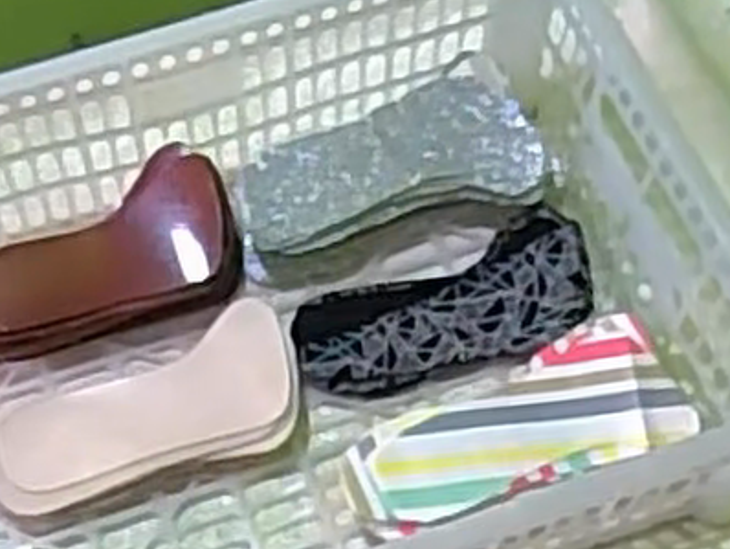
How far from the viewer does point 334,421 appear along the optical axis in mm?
760

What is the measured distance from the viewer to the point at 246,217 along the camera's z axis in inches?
30.81

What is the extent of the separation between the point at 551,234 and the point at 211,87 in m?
0.210

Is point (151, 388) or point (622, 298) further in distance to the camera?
point (622, 298)

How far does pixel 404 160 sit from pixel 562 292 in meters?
0.115

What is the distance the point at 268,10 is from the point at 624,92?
19.1 cm

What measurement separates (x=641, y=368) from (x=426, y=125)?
18.3 cm

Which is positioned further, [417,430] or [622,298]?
[622,298]

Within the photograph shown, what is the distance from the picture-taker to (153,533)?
73.1cm

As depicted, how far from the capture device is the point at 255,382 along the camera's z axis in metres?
0.729

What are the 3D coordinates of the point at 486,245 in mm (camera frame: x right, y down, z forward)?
(71, -17, 818)

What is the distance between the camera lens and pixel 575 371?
2.440ft

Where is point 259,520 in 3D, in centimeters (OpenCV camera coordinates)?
(-5.7, 13.3, 73.9)

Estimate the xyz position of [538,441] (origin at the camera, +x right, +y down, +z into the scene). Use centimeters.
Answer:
(8.9, 8.7, 72.8)

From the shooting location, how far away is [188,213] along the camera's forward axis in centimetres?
77.0

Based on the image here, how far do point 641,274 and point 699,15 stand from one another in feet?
0.756

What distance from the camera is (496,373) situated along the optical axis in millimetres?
763

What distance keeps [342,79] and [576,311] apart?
190mm

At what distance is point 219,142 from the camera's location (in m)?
0.801

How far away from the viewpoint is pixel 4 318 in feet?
2.466
